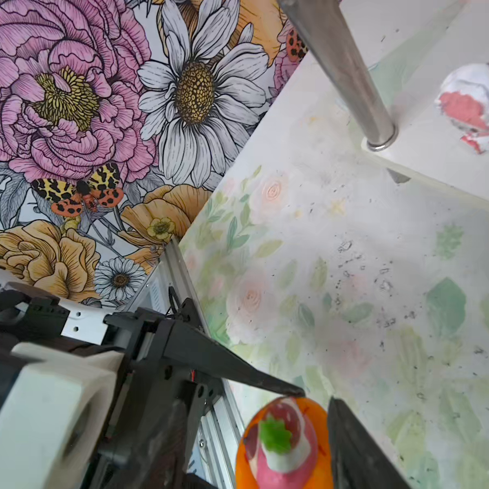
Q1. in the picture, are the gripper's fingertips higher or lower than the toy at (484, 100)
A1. lower

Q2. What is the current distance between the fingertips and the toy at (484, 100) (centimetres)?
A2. 21.4

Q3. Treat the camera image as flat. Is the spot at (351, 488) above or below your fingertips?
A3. below

